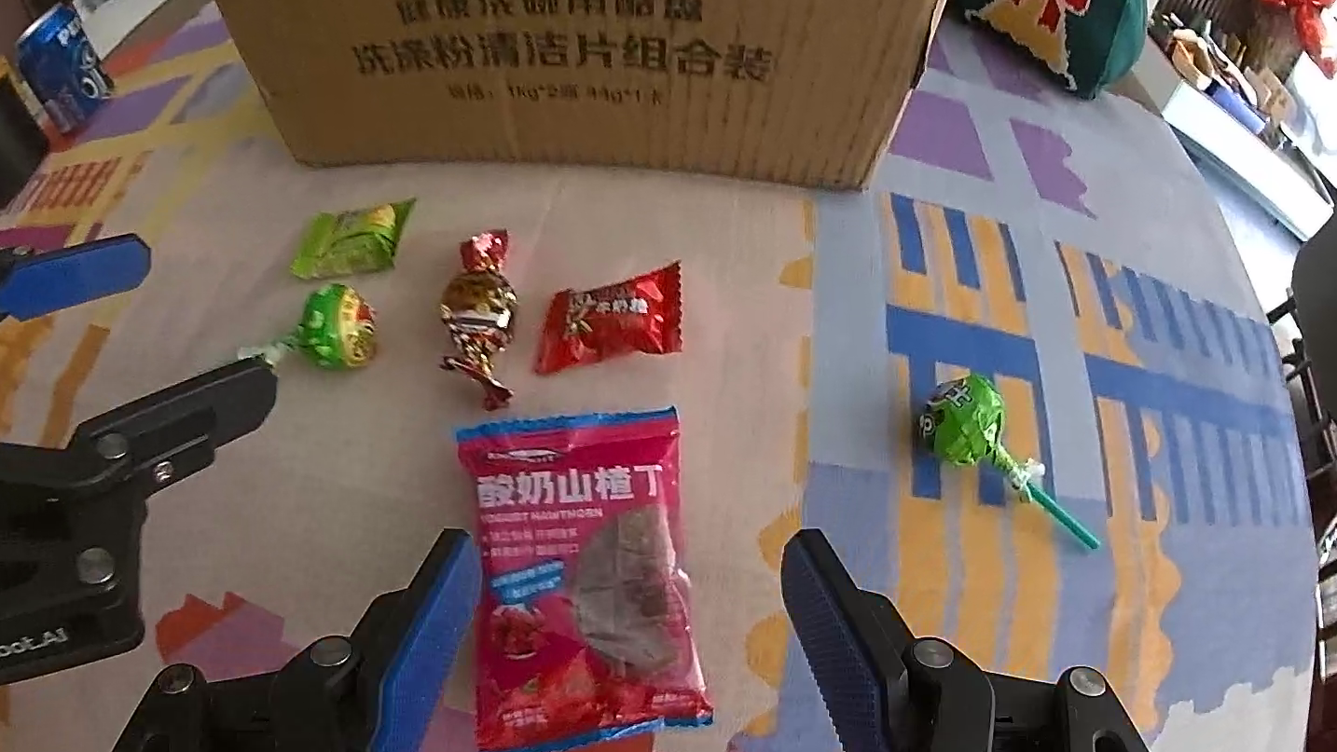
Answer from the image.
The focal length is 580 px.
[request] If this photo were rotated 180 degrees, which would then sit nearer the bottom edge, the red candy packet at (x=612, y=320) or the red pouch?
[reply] The red candy packet.
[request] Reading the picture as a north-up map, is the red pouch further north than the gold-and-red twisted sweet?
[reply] No.
